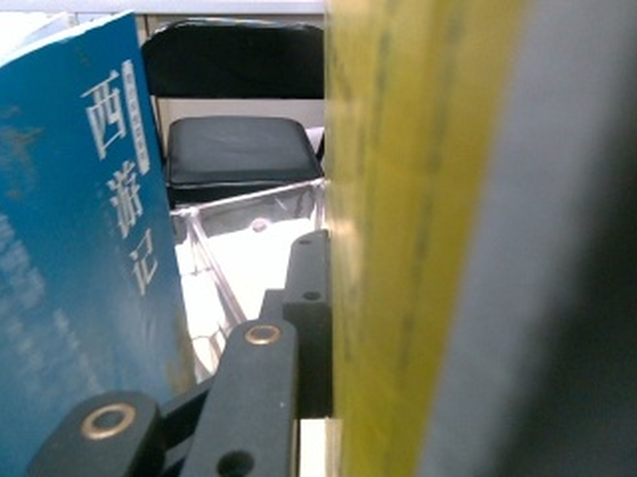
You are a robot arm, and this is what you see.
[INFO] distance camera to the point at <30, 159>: 11.0 centimeters
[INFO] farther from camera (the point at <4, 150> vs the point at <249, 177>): the point at <249, 177>
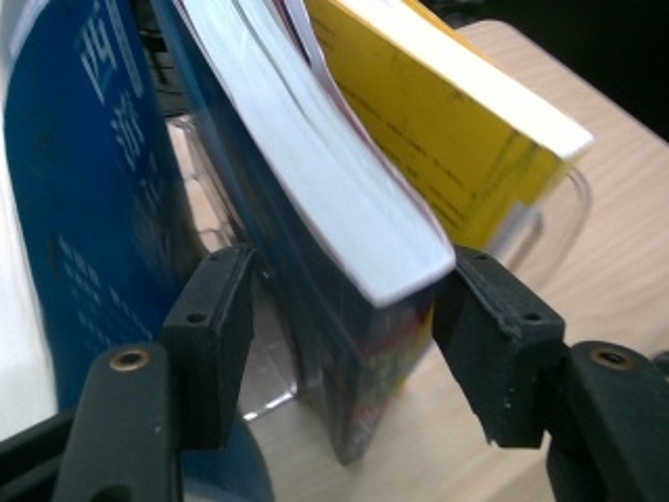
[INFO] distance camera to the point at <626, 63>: 93.8 centimeters
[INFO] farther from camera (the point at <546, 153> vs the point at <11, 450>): the point at <546, 153>
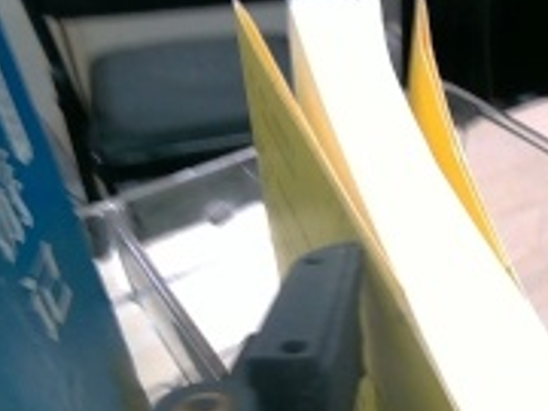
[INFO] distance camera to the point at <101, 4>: 94.4 centimeters
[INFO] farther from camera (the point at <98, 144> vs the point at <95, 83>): the point at <95, 83>
